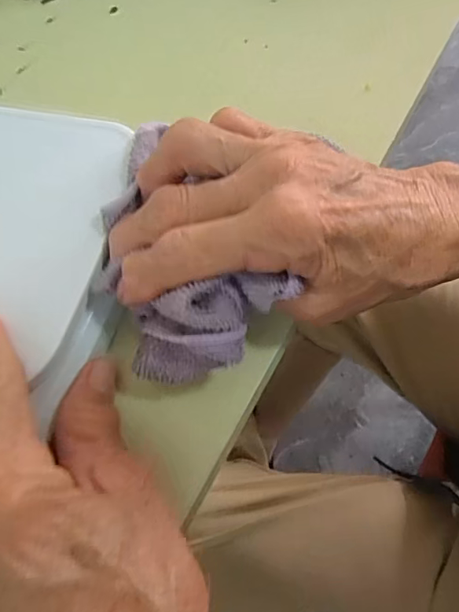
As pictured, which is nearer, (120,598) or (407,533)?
(120,598)

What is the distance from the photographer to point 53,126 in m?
0.254

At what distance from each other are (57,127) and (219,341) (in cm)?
14.6

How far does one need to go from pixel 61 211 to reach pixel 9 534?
0.435 feet

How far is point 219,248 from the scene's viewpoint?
0.180 meters

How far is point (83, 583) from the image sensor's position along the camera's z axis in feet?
0.531

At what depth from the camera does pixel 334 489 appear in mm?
469

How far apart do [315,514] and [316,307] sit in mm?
306

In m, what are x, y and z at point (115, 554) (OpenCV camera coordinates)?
(-0.030, 0.067, 0.167)

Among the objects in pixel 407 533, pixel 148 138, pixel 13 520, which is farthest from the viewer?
pixel 407 533

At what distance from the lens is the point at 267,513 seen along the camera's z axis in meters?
0.467

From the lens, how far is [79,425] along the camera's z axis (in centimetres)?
20.7

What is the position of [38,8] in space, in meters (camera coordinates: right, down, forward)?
(-0.138, -0.222, 0.350)

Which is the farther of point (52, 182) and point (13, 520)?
point (52, 182)

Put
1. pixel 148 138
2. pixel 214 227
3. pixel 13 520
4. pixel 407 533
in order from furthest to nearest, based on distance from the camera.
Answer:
pixel 407 533
pixel 148 138
pixel 214 227
pixel 13 520

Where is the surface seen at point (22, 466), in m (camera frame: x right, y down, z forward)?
(-0.059, 0.043, 0.171)

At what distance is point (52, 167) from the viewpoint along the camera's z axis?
0.245m

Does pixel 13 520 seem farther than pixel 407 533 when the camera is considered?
No

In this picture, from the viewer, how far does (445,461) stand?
475 mm

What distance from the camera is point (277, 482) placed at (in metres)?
0.496

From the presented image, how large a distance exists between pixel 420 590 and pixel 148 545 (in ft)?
0.972

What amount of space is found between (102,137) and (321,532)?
1.156ft

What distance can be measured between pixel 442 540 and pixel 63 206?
1.181 feet
